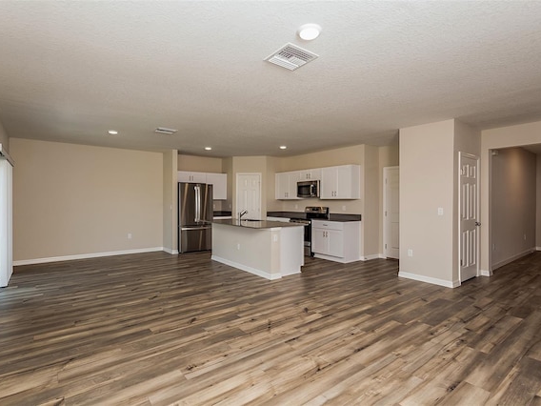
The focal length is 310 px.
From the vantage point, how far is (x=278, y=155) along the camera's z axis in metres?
8.31

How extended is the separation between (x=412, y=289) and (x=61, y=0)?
4.85 m

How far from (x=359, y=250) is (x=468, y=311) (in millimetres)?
3087

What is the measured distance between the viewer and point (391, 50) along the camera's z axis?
2459mm

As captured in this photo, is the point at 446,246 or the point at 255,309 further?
the point at 446,246

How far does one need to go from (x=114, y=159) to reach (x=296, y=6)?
21.2 ft

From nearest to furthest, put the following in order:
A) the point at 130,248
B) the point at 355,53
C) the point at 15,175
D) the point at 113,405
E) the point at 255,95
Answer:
the point at 113,405, the point at 355,53, the point at 255,95, the point at 15,175, the point at 130,248

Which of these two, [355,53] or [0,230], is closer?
[355,53]

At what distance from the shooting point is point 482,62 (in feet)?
8.64

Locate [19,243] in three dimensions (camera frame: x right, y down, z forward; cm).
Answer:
(-494, 80, 618)

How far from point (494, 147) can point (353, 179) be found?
248 cm

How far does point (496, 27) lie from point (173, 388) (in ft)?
11.0

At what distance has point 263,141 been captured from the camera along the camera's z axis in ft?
20.6

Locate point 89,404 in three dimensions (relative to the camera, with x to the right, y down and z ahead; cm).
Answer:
(-114, 127, 197)

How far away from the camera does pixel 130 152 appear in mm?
7356

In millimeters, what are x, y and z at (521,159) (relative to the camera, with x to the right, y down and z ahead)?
(5506, -951, 6633)

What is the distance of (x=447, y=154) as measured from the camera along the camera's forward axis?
4548 millimetres

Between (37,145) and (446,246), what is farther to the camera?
(37,145)

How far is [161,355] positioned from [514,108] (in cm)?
493

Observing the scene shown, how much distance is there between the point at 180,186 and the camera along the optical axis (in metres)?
7.45

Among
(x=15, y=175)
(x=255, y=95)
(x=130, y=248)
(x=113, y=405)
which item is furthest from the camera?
(x=130, y=248)

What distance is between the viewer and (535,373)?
2265 millimetres

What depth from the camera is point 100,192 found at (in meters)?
7.02
